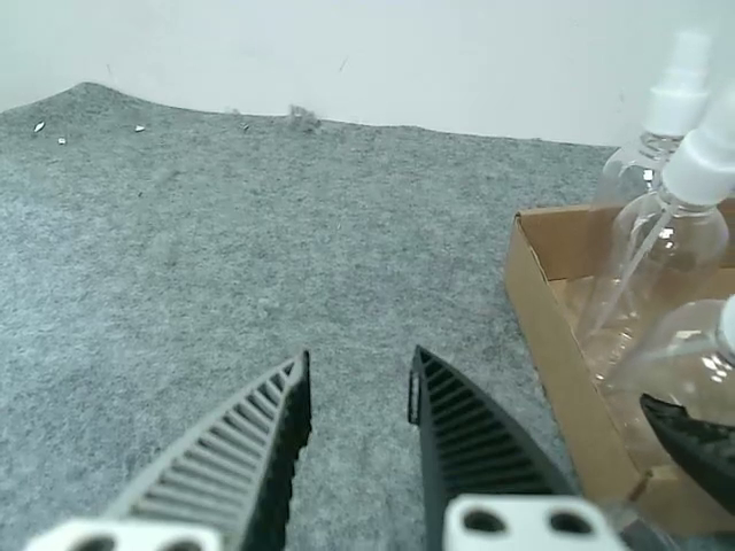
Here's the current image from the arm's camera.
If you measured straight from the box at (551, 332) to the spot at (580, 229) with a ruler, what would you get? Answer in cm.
7.6 cm
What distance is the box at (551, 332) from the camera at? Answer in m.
0.243 m
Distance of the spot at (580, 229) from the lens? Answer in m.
0.288 m
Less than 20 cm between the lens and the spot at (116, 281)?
No
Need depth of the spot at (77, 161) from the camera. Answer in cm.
43.6 cm
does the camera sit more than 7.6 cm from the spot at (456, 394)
Yes
